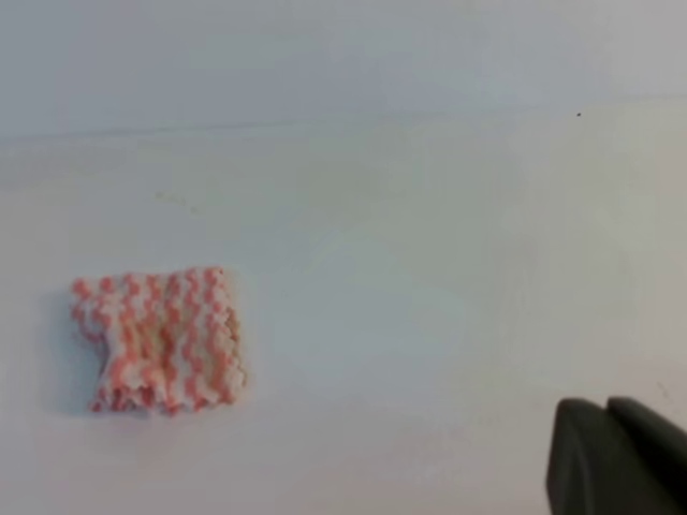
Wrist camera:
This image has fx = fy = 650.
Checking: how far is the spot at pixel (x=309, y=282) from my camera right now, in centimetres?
40.5cm
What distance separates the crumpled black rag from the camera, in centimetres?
No crumpled black rag in view, so I can't say.
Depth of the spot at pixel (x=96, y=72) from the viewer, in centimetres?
53.5cm
